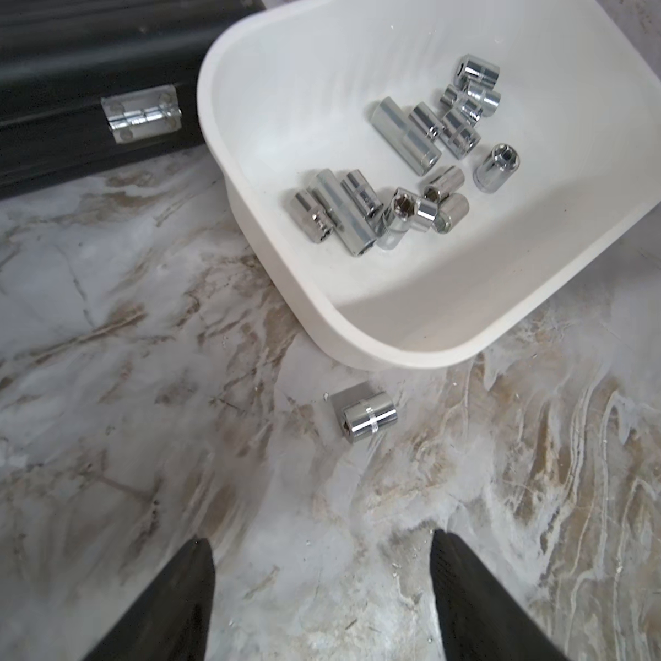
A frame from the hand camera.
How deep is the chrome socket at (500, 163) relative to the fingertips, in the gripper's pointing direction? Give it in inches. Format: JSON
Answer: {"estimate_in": 7.7}
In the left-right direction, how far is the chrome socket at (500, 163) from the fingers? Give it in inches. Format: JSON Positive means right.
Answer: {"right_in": 4.4}
